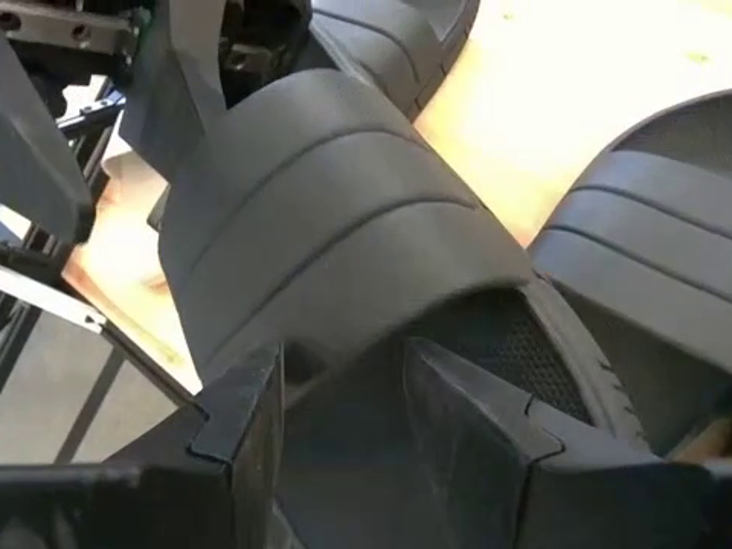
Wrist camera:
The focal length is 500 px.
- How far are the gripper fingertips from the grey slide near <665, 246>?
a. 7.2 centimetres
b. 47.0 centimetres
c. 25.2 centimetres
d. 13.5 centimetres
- d.
